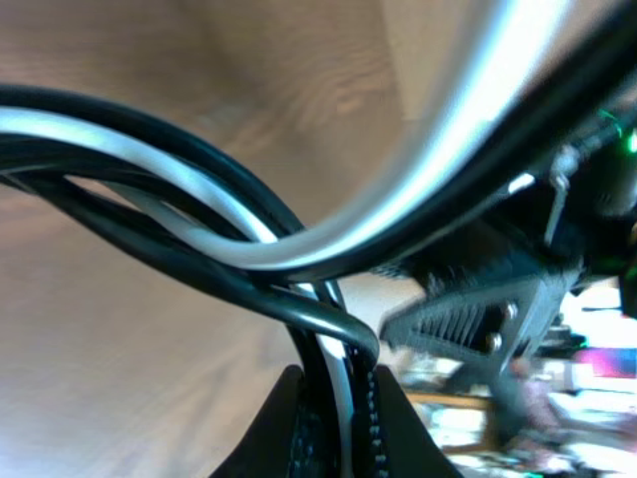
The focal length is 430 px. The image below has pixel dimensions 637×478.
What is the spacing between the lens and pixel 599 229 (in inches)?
10.17

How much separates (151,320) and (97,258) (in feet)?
0.23

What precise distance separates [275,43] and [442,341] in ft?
1.45

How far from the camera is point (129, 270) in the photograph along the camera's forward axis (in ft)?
1.15

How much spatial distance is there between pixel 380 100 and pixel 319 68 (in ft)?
0.66

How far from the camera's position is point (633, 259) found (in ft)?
0.84

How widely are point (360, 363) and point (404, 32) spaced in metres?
0.84

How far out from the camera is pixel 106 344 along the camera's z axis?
33.2 cm

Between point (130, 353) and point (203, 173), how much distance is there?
32.6cm

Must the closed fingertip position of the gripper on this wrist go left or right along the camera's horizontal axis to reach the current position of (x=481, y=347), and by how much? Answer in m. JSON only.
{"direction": "right", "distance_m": 0.078}

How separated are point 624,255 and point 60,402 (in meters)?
0.39

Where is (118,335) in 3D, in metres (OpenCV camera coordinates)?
(-0.154, 0.075, 0.341)

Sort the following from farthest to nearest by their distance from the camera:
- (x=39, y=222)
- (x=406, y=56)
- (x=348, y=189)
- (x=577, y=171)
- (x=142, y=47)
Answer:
(x=406, y=56)
(x=348, y=189)
(x=142, y=47)
(x=39, y=222)
(x=577, y=171)

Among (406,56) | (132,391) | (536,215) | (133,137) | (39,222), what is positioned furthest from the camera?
(406,56)

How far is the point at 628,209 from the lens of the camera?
0.25 m

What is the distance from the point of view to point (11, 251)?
0.28m

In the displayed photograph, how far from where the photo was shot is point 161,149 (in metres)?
0.07

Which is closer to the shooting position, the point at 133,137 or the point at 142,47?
the point at 133,137

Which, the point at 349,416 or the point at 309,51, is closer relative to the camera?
the point at 349,416

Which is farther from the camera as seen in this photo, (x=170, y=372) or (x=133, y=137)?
(x=170, y=372)

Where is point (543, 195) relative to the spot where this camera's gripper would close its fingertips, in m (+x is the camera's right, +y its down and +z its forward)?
(0.114, -0.056, 0.123)

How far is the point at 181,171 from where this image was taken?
65 mm

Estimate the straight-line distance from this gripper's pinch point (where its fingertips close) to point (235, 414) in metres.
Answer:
0.38

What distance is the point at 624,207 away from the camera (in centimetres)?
24.5

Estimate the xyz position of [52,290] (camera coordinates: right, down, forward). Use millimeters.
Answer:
(-182, 35, 303)

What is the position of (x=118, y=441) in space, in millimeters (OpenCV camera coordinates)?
(-152, 155, 335)

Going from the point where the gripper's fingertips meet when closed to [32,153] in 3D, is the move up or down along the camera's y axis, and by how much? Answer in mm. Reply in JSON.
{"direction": "up", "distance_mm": 47}
